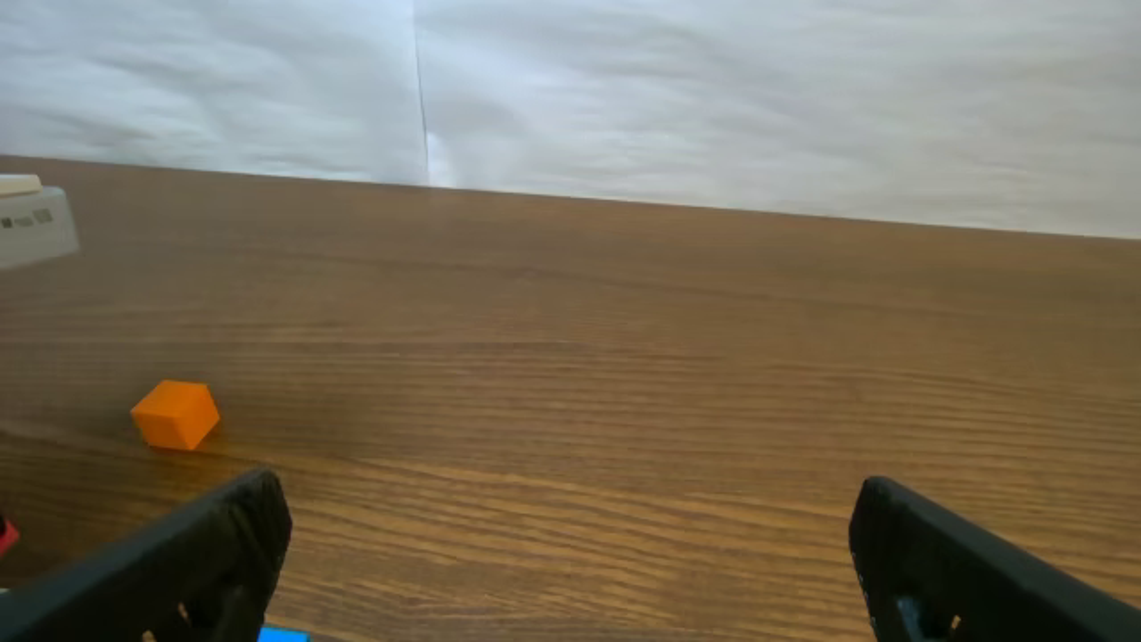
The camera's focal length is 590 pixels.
the orange cube width (real): 0.041m
